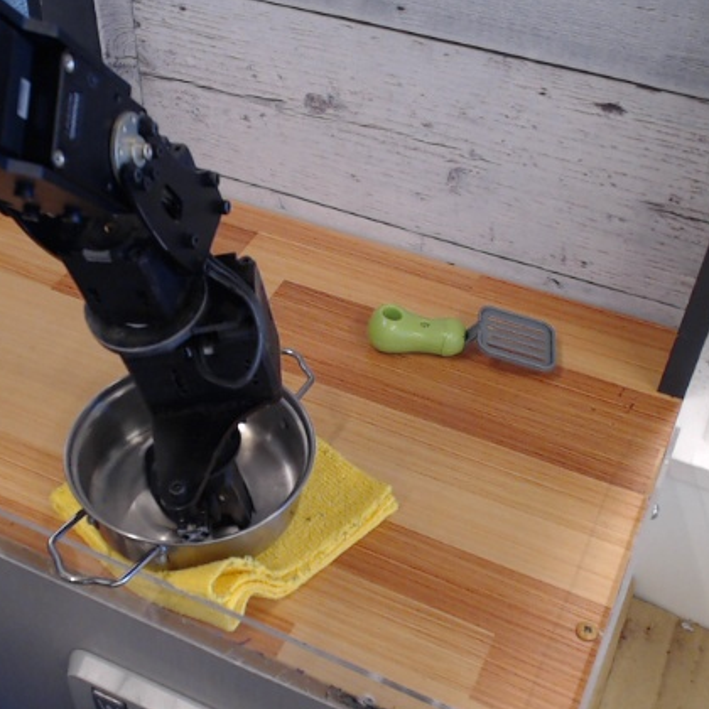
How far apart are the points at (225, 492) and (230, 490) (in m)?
0.002
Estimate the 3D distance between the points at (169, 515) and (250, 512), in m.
0.034
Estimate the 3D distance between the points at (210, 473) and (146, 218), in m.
0.110
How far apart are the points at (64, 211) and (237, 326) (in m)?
0.073
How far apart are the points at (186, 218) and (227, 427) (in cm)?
8.0
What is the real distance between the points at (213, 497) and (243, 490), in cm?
2.0
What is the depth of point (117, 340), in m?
0.317
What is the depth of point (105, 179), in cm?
25.5
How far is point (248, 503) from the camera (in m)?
0.383
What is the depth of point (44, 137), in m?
0.235
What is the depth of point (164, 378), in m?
0.338
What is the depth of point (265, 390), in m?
0.345
